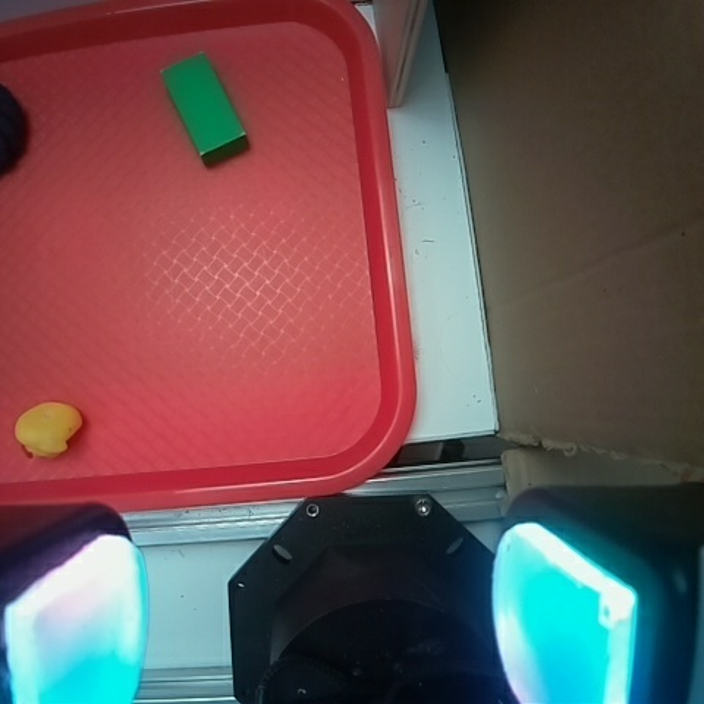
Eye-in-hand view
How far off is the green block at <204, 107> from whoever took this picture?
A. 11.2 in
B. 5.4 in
A.
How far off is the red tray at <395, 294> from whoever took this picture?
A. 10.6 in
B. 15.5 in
A.
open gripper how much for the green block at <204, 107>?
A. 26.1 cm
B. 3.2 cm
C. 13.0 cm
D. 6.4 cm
B.
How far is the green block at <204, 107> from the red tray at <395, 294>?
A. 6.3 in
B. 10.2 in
A.
